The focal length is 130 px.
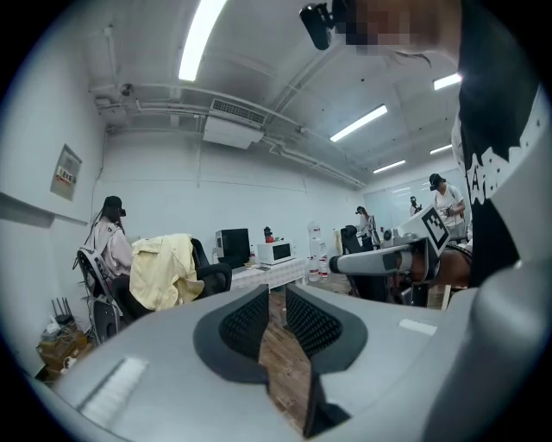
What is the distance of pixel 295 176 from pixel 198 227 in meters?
2.643

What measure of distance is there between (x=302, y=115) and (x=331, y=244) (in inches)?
141.80

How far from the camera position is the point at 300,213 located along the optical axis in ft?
10.609

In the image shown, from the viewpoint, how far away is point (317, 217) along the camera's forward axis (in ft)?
11.802

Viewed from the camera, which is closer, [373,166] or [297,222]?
[297,222]

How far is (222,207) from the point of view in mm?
2197

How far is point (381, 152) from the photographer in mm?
4035

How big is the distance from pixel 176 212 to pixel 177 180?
21.39 inches

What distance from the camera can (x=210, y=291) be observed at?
0.513 meters

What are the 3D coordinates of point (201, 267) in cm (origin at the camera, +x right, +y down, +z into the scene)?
(-30.6, 19.7, 47.7)

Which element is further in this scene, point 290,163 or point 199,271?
point 290,163

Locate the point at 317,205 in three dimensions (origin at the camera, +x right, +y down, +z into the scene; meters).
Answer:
(1.245, -0.406, 3.703)

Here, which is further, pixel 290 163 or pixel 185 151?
pixel 290 163

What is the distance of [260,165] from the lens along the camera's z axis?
2815mm

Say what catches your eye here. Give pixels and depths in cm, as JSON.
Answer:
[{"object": "shirt", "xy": [169, 268], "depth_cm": 34.6}]

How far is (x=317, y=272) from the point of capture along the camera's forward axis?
2.512m

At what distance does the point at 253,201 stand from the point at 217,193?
2.296 feet

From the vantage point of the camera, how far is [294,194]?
3248mm
